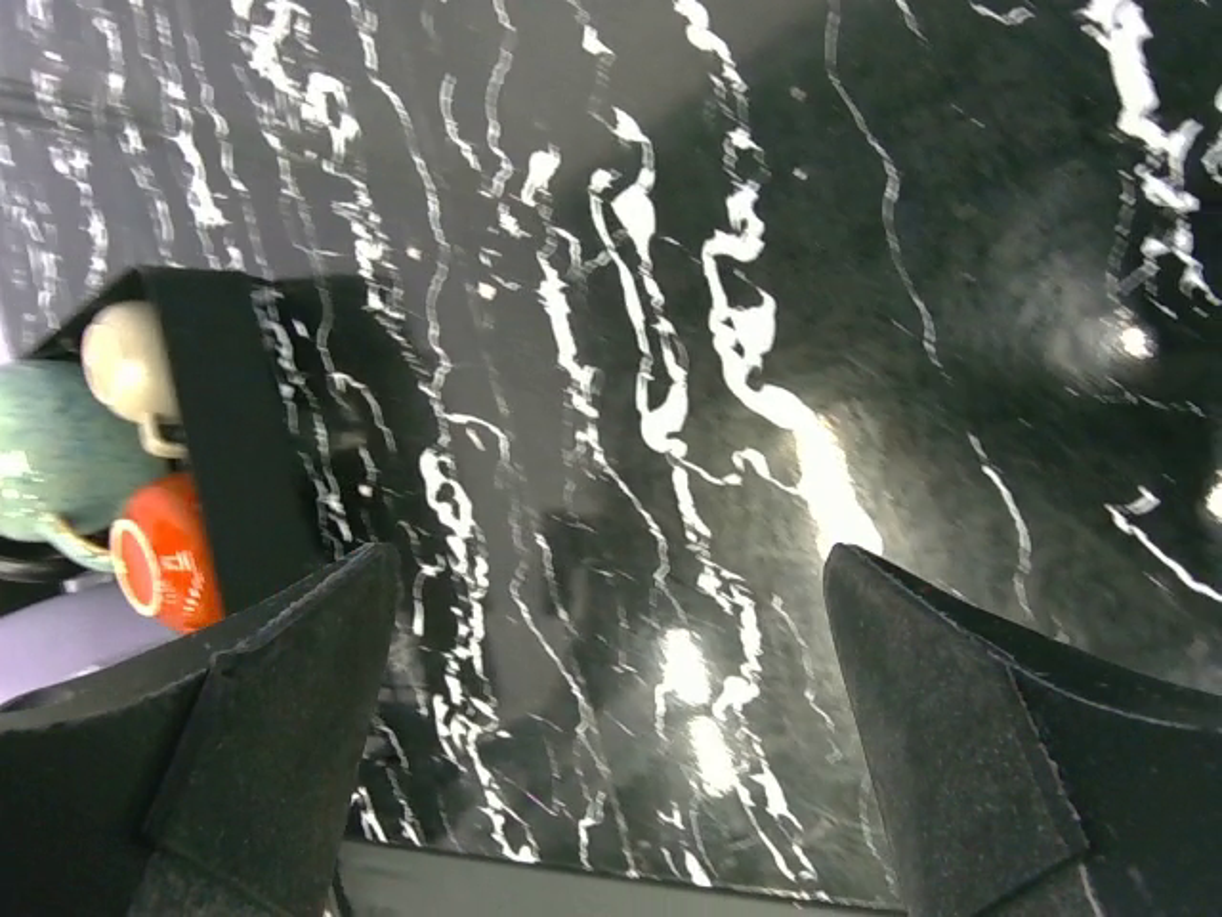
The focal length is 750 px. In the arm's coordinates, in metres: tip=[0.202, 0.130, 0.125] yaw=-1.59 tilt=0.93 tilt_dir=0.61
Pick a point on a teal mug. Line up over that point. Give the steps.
Teal mug: at (73, 463)
Where the gripper would land: (833, 480)
Error right in the image ≈ -0.399 m
Error up in the image ≈ -0.020 m, after correcting for the viewing angle (in raw pixels, the point is above the landing spot)
Image right, in the arm's axes = (cos(yaw), sin(yaw)) = (cos(-1.59), sin(-1.59)) = (-0.019, -1.000)
Image up, in the arm's axes = (-sin(yaw), cos(yaw)) = (1.000, -0.019)
Move = error right · image right + error up · image up = -0.399 · (-0.019, -1.000) + (-0.020) · (1.000, -0.019) = (-0.012, 0.399) m
New position = tip + move = (0.202, 0.130) + (-0.012, 0.399) = (0.190, 0.529) m
Length of the move = √((-0.012)² + 0.399²) = 0.399 m
Already lined up (within 0.02 m)? 0.399 ≥ 0.02, so no
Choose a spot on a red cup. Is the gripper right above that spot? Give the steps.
Red cup: at (159, 539)
Where the gripper would land: (833, 480)
Error right in the image ≈ -0.293 m
Error up in the image ≈ -0.047 m
Image right, in the arm's axes = (cos(yaw), sin(yaw)) = (cos(-1.59), sin(-1.59)) = (-0.019, -1.000)
Image up, in the arm's axes = (-sin(yaw), cos(yaw)) = (1.000, -0.019)
Move = error right · image right + error up · image up = -0.293 · (-0.019, -1.000) + (-0.047) · (1.000, -0.019) = (-0.041, 0.294) m
New position = tip + move = (0.202, 0.130) + (-0.041, 0.294) = (0.161, 0.424) m
Length of the move = √((-0.041)² + 0.294²) = 0.297 m
Lined up (within 0.02 m)? 0.297 ≥ 0.02, so no
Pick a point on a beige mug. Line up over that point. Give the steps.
Beige mug: at (125, 358)
Where the gripper would land: (833, 480)
Error right in the image ≈ -0.318 m
Error up in the image ≈ 0.038 m
Image right, in the arm's axes = (cos(yaw), sin(yaw)) = (cos(-1.59), sin(-1.59)) = (-0.019, -1.000)
Image up, in the arm's axes = (-sin(yaw), cos(yaw)) = (1.000, -0.019)
Move = error right · image right + error up · image up = -0.318 · (-0.019, -1.000) + 0.038 · (1.000, -0.019) = (0.044, 0.317) m
New position = tip + move = (0.202, 0.130) + (0.044, 0.317) = (0.246, 0.447) m
Length of the move = √(0.044² + 0.317²) = 0.320 m
Already lined up (within 0.02 m)? 0.320 ≥ 0.02, so no
